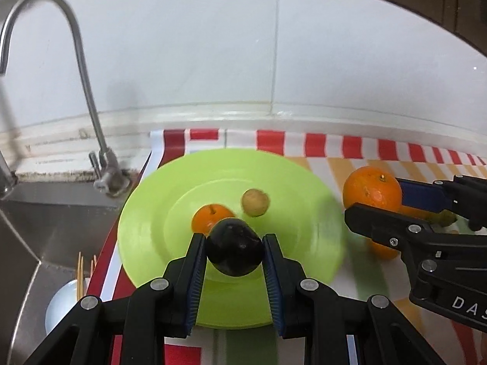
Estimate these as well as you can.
Input: What's the actual width across the dark round fruit at (235, 252)? Give it in millimeters.
Output: Around 30 mm across.
Input: need width of the small tan fruit at (255, 202)
Give it in millimeters.
Output: My estimate is 29 mm.
Input: How long would a straight line from the green plate at (298, 188) to the small tan fruit at (255, 202) be? Give it in millimeters.
Output: Looks like 63 mm.
